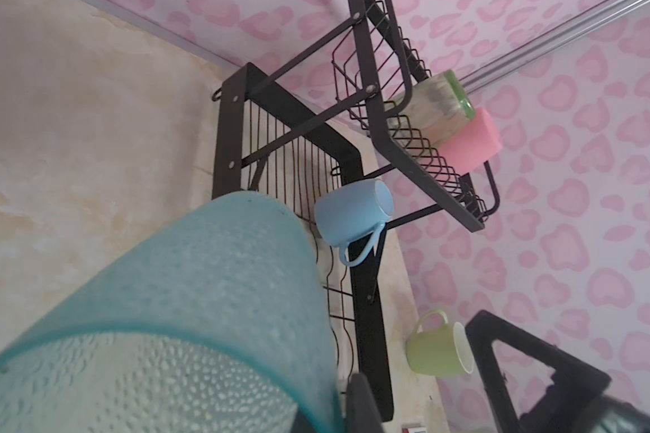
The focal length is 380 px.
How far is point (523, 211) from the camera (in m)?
0.795
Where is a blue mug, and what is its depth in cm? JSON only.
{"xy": [353, 212], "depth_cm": 55.4}
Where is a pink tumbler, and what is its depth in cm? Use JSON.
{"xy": [473, 146], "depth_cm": 48.4}
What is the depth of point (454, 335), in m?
0.671
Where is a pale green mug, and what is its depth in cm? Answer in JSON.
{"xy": [439, 350], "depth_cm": 67.5}
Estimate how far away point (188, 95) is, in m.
0.495
